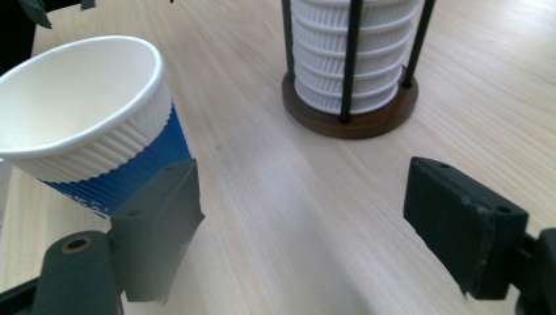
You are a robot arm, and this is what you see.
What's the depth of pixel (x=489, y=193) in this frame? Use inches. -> 2.8 inches
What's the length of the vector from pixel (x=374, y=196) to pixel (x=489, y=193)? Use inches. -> 4.1 inches
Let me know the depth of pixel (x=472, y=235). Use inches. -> 2.7 inches
